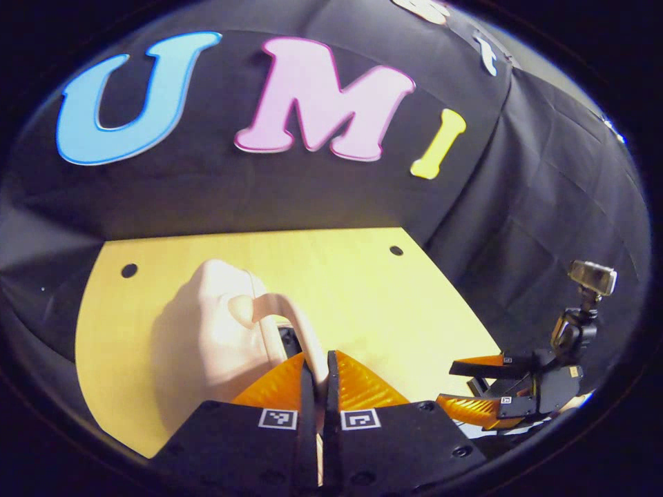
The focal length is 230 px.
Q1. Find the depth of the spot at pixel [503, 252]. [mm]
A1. 790mm

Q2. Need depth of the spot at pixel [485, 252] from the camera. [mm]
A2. 871mm

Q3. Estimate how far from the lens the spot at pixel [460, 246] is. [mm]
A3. 941mm

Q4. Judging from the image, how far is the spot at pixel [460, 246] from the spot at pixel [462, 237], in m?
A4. 0.058m

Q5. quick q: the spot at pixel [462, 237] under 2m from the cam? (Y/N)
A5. Y

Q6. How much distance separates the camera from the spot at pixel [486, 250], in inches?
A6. 34.0in

